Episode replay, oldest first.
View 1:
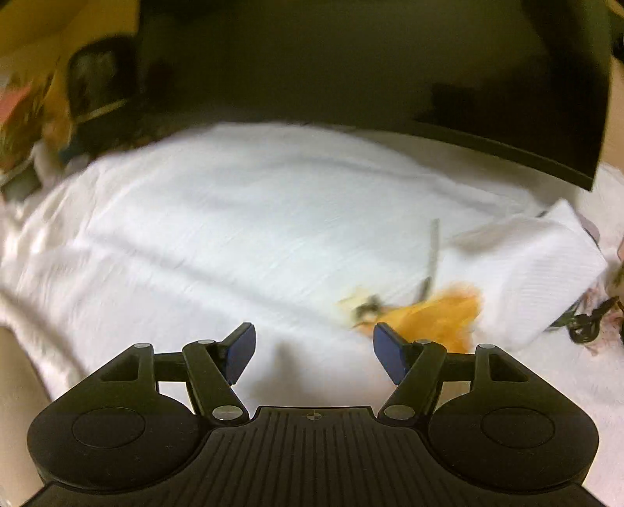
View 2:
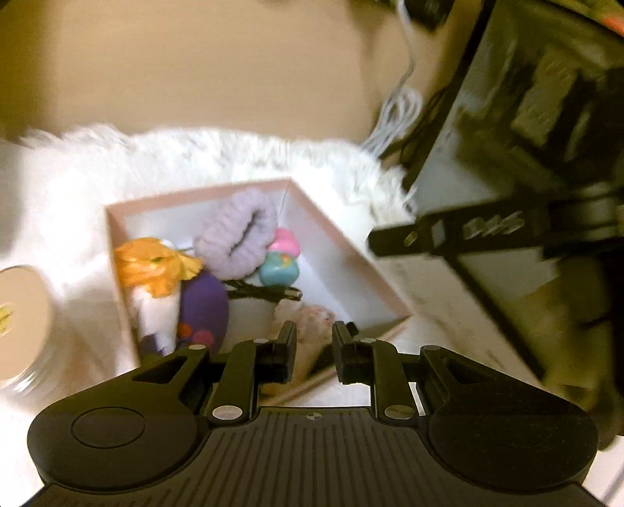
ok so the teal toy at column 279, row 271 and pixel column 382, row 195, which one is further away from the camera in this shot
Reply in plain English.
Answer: Checking the teal toy at column 279, row 271 against pixel column 382, row 195, the farther from the camera turns out to be pixel column 382, row 195.
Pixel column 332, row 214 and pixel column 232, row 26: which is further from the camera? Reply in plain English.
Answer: Of pixel column 332, row 214 and pixel column 232, row 26, the camera is farther from pixel column 332, row 214.
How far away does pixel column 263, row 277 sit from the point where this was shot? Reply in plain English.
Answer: The range from the camera to pixel column 263, row 277 is 10.1 in.
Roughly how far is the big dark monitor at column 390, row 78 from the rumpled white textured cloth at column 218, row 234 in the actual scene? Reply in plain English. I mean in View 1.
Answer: The real-world distance between the big dark monitor at column 390, row 78 and the rumpled white textured cloth at column 218, row 234 is approximately 9.4 in.
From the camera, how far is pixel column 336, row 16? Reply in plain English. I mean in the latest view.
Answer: From where the picture was taken, pixel column 336, row 16 is about 10.4 in away.
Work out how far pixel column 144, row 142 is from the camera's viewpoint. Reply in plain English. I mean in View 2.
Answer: Judging by eye, pixel column 144, row 142 is 10.4 in from the camera.
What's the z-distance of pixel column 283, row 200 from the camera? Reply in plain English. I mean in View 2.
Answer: Pixel column 283, row 200 is at a depth of 11.8 in.
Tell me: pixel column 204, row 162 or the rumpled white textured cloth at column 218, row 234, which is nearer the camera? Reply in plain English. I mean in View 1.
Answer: Of pixel column 204, row 162 and the rumpled white textured cloth at column 218, row 234, the shallower in depth is the rumpled white textured cloth at column 218, row 234.
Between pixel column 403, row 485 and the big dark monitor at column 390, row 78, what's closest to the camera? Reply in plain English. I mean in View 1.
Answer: Looking at pixel column 403, row 485 and the big dark monitor at column 390, row 78, what sits nearer the lens is pixel column 403, row 485.
